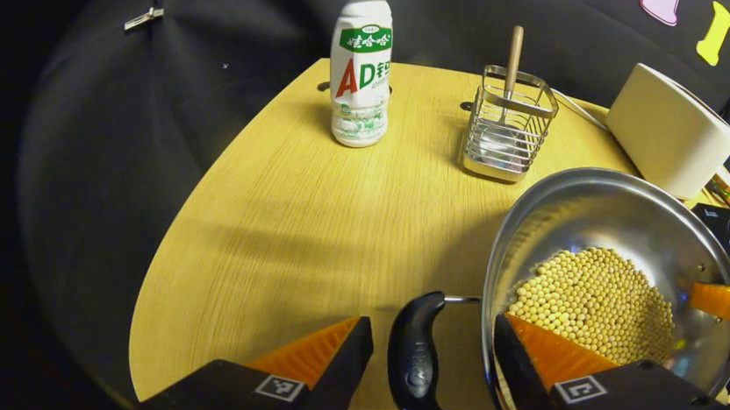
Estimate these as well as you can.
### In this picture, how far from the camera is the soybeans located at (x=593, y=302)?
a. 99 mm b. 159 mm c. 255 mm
b

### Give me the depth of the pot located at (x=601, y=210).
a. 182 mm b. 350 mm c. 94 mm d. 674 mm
a

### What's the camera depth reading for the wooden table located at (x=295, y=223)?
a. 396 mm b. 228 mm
b

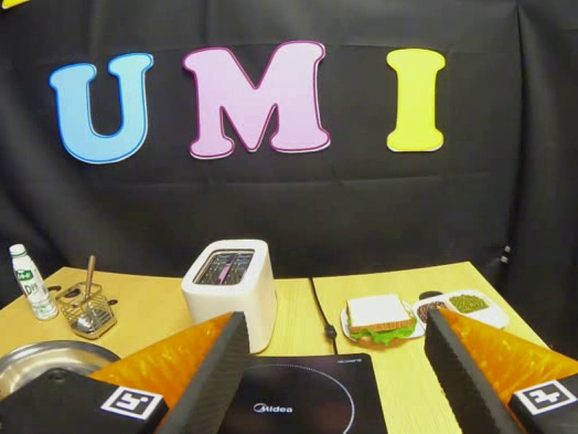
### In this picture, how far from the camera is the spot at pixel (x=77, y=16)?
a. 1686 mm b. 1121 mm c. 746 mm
c

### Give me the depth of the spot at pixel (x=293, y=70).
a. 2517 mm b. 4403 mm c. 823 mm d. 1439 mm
c

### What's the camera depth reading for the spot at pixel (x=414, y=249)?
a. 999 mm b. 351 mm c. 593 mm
a

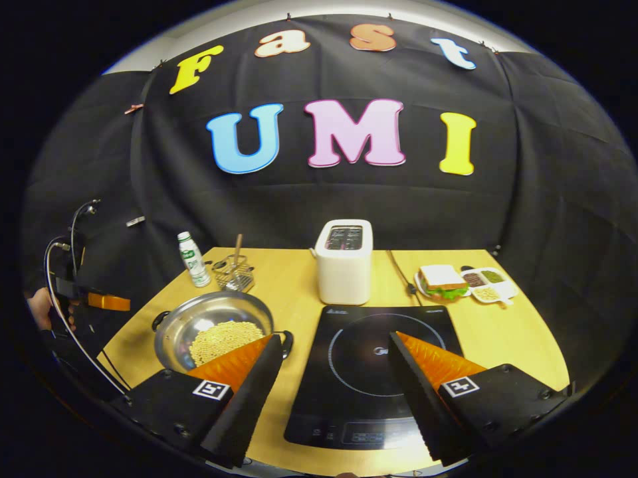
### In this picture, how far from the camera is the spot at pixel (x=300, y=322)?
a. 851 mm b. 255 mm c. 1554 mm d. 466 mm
d

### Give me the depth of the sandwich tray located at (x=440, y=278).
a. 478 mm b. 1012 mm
a

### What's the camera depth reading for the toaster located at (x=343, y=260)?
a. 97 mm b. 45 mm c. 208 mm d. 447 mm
d

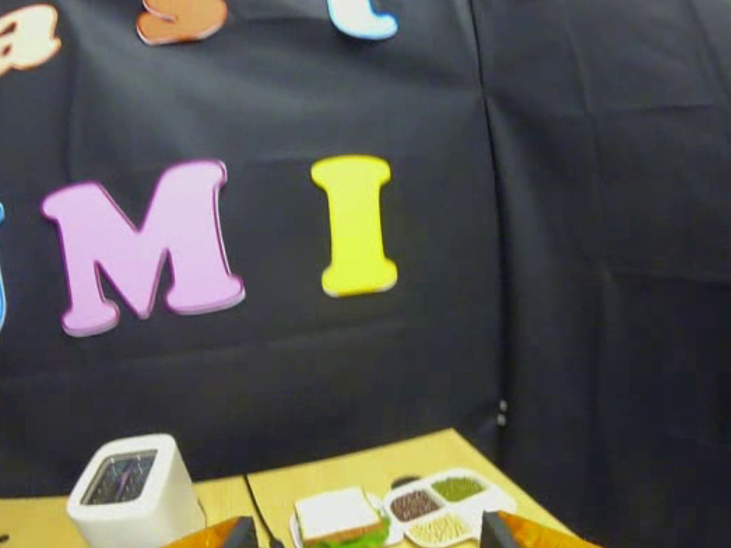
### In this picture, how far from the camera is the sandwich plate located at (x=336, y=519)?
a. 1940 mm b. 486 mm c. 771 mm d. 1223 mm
b

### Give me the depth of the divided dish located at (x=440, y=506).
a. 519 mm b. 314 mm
a

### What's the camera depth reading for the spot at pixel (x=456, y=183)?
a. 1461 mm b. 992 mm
b

